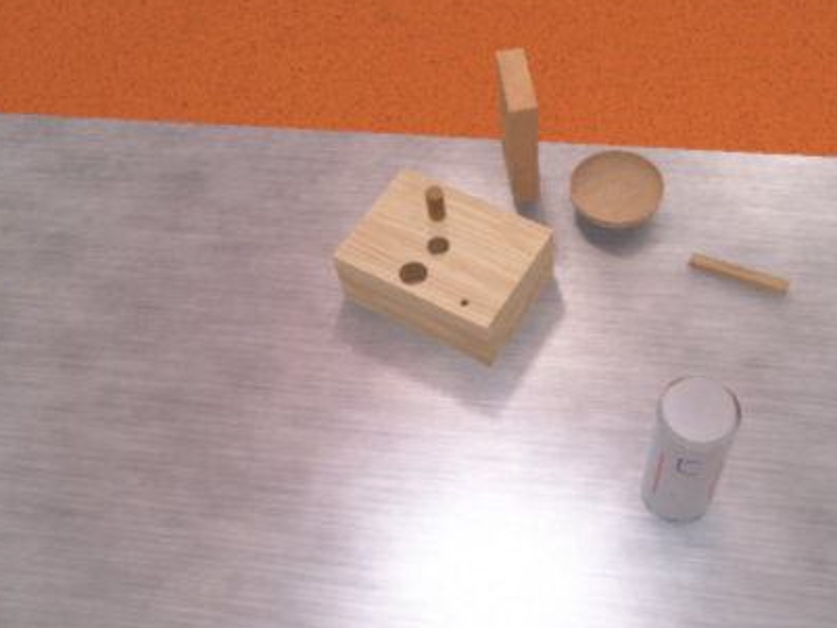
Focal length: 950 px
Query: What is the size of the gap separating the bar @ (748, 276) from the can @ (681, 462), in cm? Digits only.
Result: 17.5
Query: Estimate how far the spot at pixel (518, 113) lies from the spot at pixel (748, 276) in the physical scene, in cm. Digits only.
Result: 23.5
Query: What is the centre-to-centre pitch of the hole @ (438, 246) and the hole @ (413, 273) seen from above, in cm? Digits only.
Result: 3.3
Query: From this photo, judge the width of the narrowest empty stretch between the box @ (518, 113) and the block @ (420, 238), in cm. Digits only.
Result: 5.1
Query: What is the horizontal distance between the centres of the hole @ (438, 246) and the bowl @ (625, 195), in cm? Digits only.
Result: 17.4
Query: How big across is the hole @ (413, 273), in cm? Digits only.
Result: 2.4
